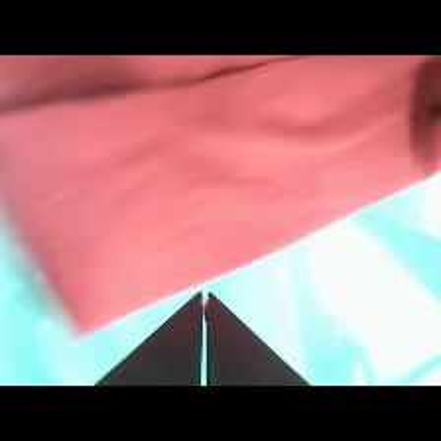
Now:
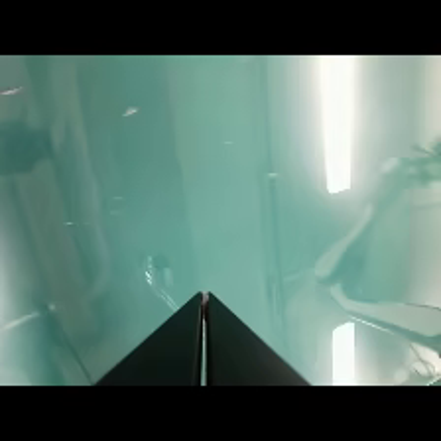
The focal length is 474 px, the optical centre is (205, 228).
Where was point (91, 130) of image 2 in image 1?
out of view
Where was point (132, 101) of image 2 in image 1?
out of view
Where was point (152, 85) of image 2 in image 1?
out of view
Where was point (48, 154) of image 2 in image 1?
out of view
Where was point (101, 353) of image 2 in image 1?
out of view
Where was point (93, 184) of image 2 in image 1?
out of view
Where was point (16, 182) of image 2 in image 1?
out of view
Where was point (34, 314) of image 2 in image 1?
out of view
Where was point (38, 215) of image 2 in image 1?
out of view
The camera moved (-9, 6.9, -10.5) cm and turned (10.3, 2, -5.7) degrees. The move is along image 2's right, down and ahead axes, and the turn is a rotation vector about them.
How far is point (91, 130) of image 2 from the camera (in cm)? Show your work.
Match in image 1: out of view, so can't triangulate
Depth ≈ 34.1 cm
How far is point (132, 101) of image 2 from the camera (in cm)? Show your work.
Match in image 1: out of view, so can't triangulate
Depth ≈ 34.7 cm
